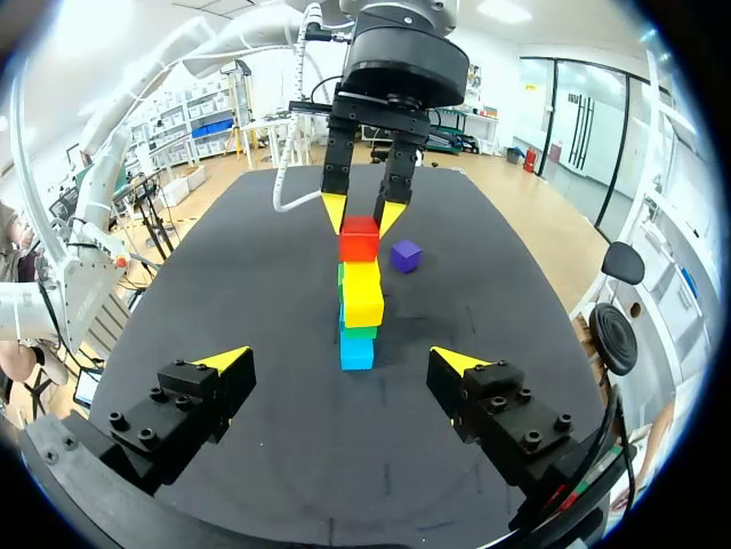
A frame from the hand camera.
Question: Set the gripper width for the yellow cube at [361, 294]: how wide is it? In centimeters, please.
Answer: approx. 2.9 cm

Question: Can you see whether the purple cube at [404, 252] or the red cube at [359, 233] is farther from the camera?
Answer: the purple cube

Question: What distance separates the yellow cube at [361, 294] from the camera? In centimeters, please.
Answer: approx. 18.6 cm

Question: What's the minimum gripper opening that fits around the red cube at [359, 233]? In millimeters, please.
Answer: approx. 32 mm

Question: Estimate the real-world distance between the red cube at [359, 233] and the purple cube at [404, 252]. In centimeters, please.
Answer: approx. 14.1 cm

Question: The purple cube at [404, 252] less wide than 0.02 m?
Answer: no

